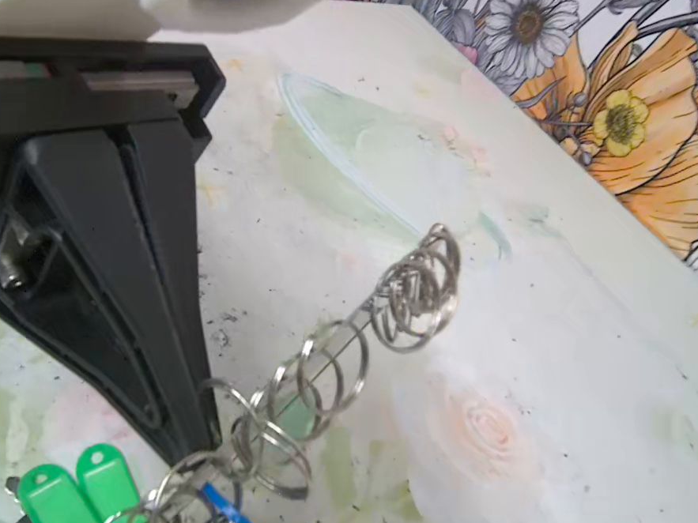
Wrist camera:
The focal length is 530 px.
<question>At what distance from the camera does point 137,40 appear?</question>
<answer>142 millimeters</answer>
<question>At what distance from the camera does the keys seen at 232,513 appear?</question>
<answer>127 millimeters</answer>
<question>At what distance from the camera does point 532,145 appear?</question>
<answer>624 millimeters</answer>
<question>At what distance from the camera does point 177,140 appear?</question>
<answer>135 millimeters</answer>
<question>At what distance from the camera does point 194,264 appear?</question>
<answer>133 millimeters</answer>
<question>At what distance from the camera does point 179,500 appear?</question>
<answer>124 millimeters</answer>
